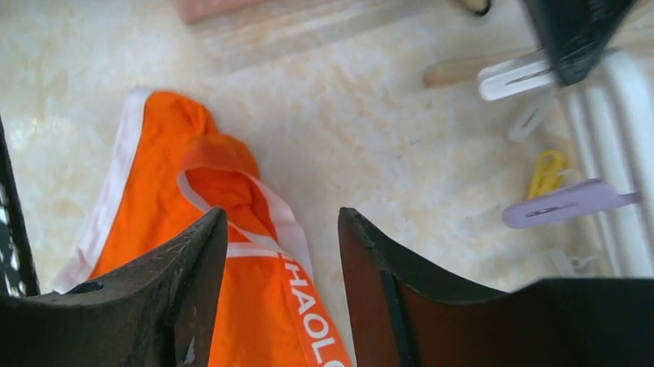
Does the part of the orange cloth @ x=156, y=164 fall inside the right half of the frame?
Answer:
no
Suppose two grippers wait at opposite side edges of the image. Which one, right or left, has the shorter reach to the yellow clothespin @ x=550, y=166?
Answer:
right
